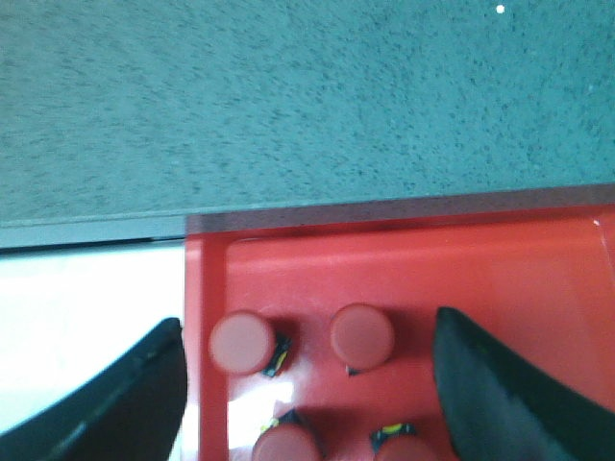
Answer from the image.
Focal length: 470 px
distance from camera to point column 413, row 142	281 millimetres
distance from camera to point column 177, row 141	290 millimetres
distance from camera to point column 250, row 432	319 millimetres
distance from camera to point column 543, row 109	282 millimetres
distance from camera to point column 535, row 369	85 millimetres
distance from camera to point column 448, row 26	303 millimetres
